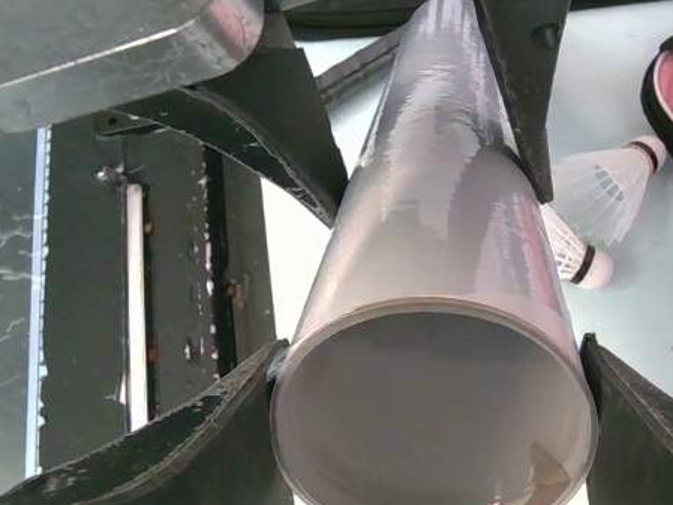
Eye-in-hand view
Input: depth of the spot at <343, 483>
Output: 13.8 cm
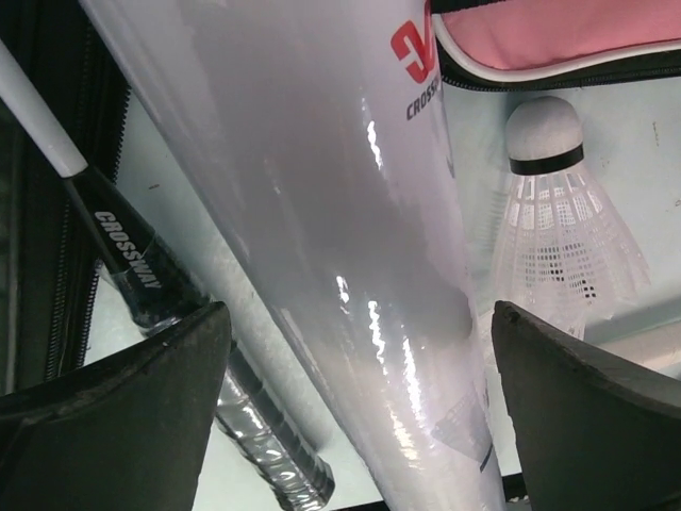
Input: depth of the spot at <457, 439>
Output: 16.2 cm
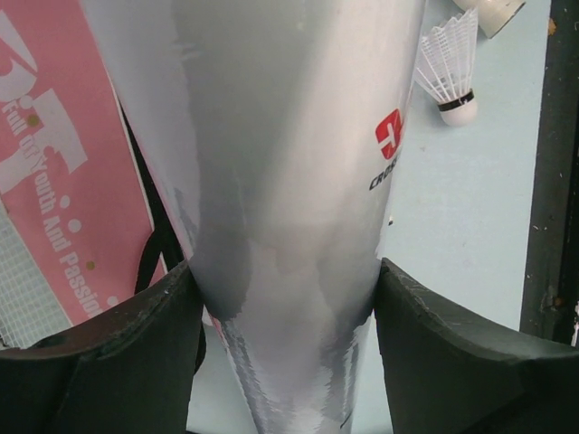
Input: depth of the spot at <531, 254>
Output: 31.7 cm
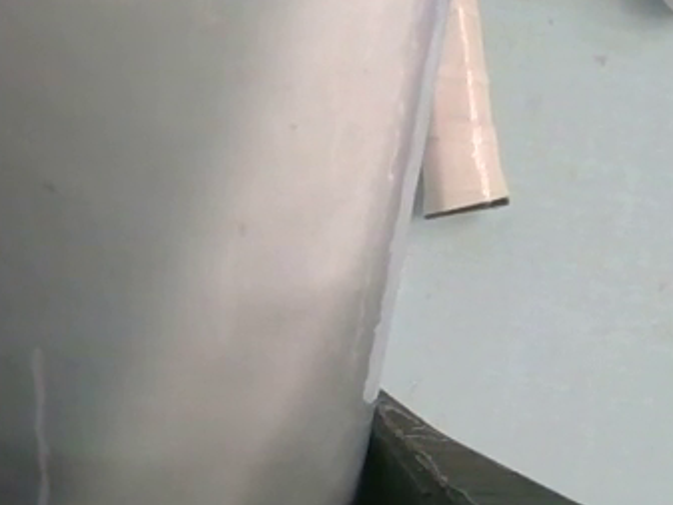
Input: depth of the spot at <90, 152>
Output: 6.7 cm
